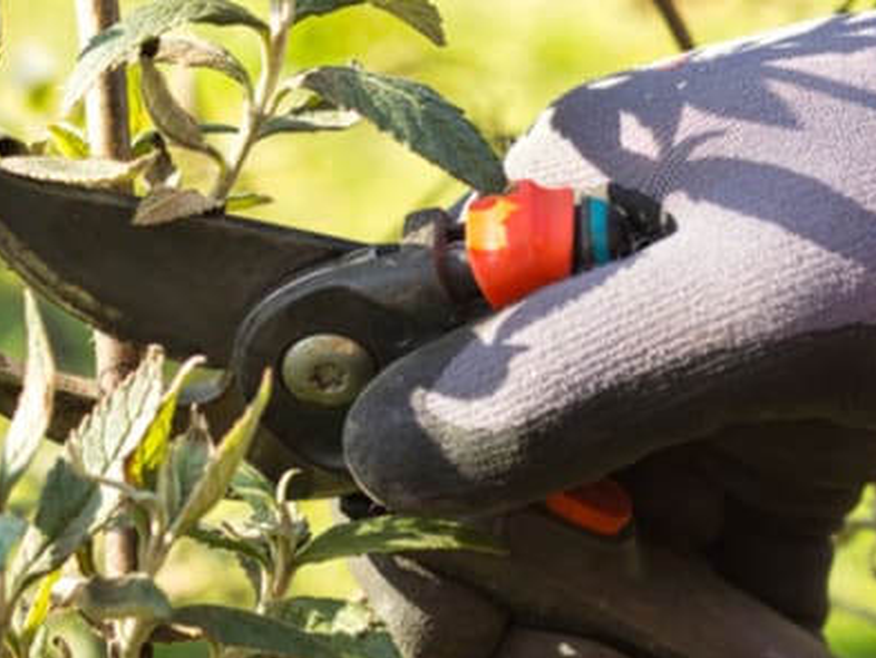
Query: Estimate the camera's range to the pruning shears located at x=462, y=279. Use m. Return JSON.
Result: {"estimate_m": 0.531}
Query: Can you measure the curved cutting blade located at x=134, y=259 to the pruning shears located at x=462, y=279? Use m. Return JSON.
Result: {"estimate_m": 0.052}
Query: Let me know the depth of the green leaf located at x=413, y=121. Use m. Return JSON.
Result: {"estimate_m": 0.503}
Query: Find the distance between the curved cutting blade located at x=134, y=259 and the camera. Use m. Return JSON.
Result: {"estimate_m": 0.532}
